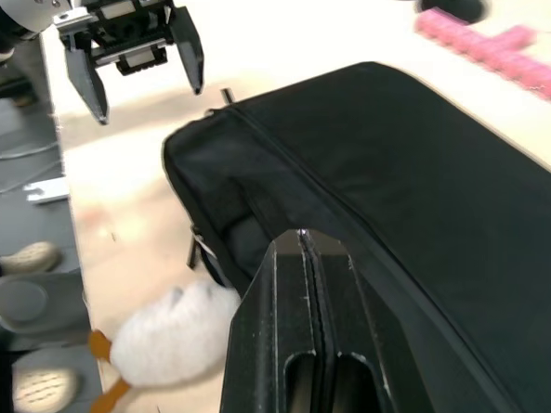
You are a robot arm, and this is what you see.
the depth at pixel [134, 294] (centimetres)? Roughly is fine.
28 cm
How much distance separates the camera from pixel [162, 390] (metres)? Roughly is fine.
0.24 m
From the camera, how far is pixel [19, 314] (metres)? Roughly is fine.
0.41 m
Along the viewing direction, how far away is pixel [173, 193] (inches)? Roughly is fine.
14 in
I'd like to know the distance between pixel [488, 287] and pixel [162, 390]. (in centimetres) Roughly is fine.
22 cm
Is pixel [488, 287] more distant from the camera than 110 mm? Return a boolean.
true
